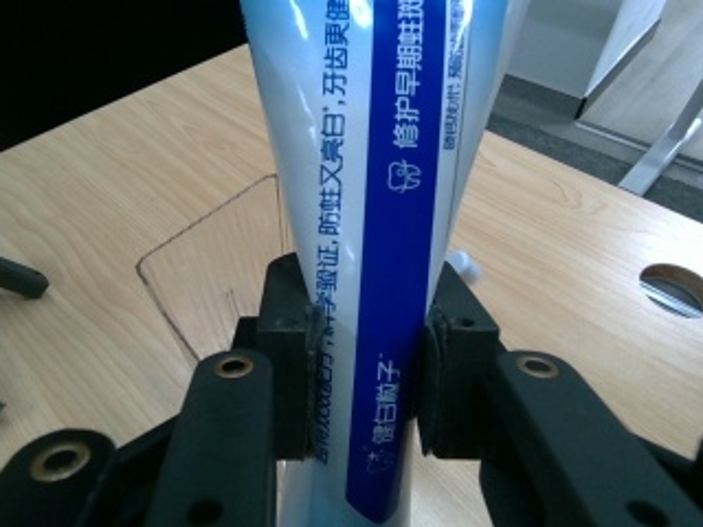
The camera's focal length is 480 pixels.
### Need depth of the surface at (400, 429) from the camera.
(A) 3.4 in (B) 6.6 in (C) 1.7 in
A

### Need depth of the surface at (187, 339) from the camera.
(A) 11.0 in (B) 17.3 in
A

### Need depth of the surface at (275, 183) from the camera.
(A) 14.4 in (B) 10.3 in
B

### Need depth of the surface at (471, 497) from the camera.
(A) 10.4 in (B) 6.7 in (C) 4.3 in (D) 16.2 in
A

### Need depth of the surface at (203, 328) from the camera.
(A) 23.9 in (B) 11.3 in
B

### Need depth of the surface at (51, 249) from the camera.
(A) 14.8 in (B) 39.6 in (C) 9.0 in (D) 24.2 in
A

